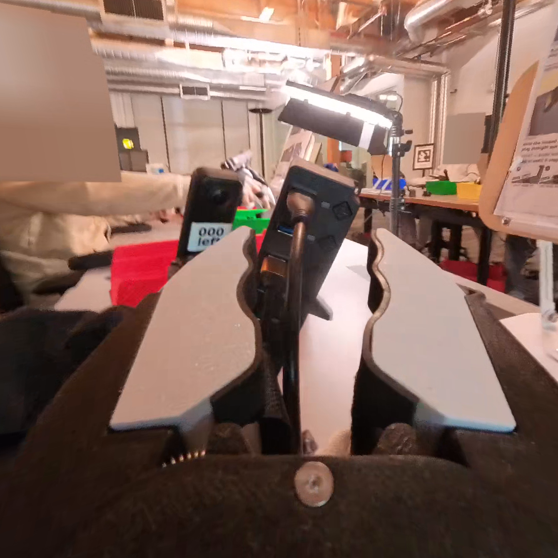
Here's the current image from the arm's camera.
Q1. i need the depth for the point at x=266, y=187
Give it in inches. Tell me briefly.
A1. The distance from the camera to the point at x=266, y=187 is 52.7in.

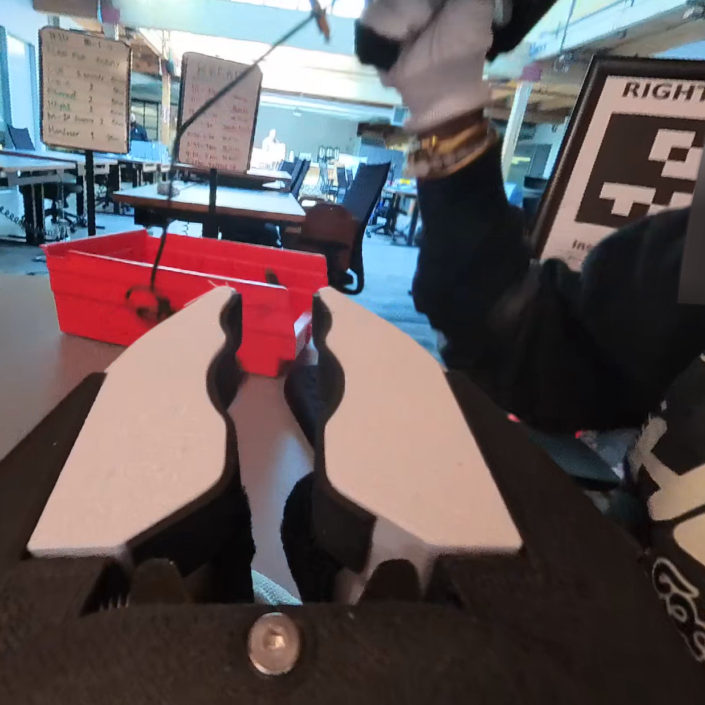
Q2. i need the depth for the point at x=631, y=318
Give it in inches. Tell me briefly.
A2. The distance from the camera to the point at x=631, y=318 is 15.4in.

